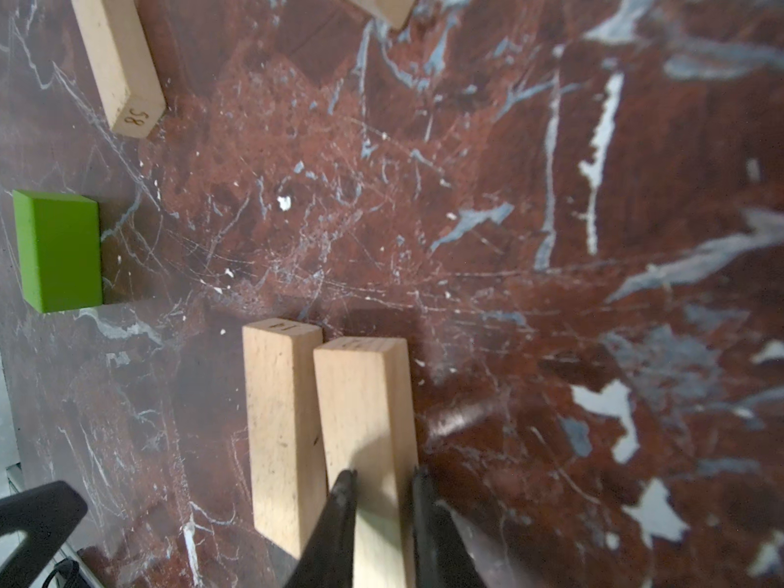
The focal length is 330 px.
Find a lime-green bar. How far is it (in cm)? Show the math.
Position in the image: (57, 219)
Opposite edges: (54, 193), (65, 309)
Span in the image = √((65 − 54)² + (309 − 193)²) = 117 px
Real span ≈ 6.2 cm
Distance from the camera = focal length × real span ÷ span in the image = 330 × 6.2 ÷ 117 = 17.5 cm
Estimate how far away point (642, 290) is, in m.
0.067
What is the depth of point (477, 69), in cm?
7.8
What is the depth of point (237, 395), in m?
0.146
